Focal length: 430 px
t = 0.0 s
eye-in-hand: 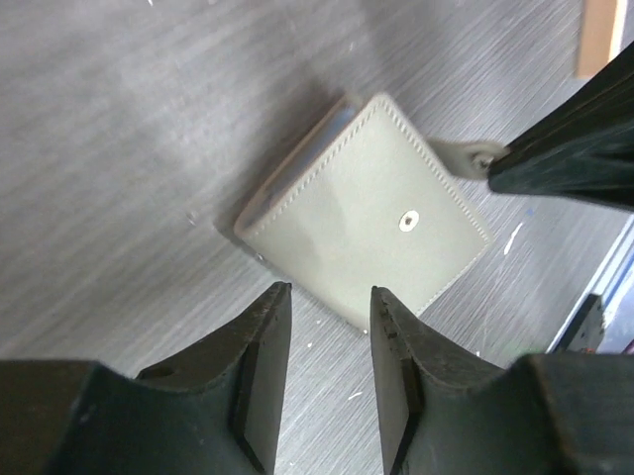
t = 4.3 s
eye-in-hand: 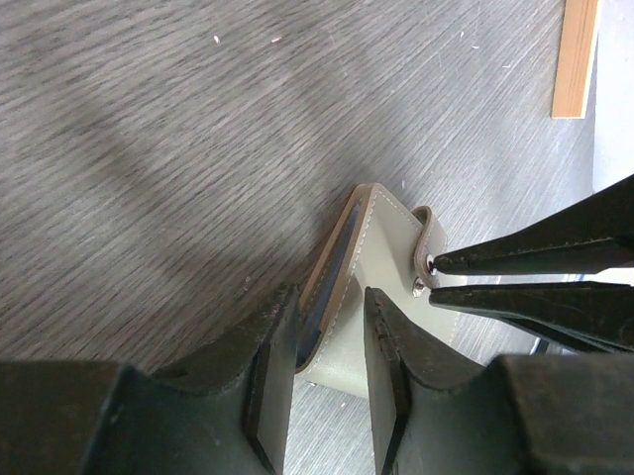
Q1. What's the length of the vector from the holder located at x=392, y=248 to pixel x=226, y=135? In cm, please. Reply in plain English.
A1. Best guess: 7.7 cm.

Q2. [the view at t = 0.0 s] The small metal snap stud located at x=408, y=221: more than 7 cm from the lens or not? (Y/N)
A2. Y.

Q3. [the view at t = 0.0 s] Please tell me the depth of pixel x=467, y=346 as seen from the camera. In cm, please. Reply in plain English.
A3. Its depth is about 29.7 cm.

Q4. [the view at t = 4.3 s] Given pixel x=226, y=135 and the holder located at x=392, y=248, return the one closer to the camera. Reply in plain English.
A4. Closer: pixel x=226, y=135

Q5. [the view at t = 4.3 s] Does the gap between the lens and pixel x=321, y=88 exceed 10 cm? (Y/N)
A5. Y.

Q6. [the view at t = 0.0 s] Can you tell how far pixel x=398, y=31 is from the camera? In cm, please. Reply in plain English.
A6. 20.1 cm.

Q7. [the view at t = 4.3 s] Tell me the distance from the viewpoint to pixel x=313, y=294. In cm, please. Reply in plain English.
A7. I'd say 15.5 cm.

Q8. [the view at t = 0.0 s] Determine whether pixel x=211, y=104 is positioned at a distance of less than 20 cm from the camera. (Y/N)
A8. Y.

